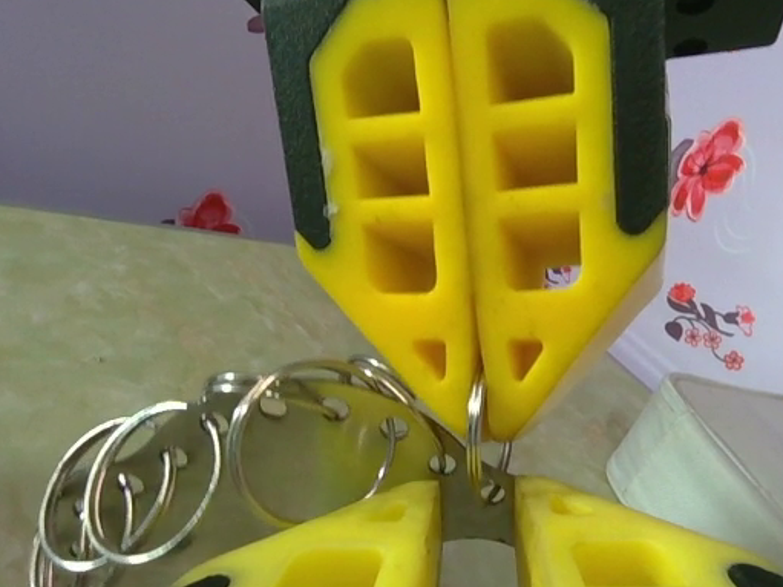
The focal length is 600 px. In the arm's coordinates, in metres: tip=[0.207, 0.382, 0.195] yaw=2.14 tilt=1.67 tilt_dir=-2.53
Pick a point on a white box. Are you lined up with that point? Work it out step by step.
White box: at (760, 471)
Going straight down, the gripper lands at: (478, 506)
Error right in the image ≈ 0.244 m
Error up in the image ≈ 0.244 m
Image right, in the arm's axes = (cos(yaw), sin(yaw)) = (cos(2.14), sin(2.14)) = (-0.539, 0.842)
Image up, in the arm's axes = (-sin(yaw), cos(yaw)) = (-0.842, -0.539)
Move = error right · image right + error up · image up = 0.244 · (-0.539, 0.842) + 0.244 · (-0.842, -0.539) = (-0.337, 0.074) m
Goal = tip + move = (0.207, 0.382) + (-0.337, 0.074) = (-0.130, 0.456) m
Distance to move = √((-0.337)² + 0.074²) = 0.345 m
Lined up (within 0.02 m)? 0.345 ≥ 0.02, so no
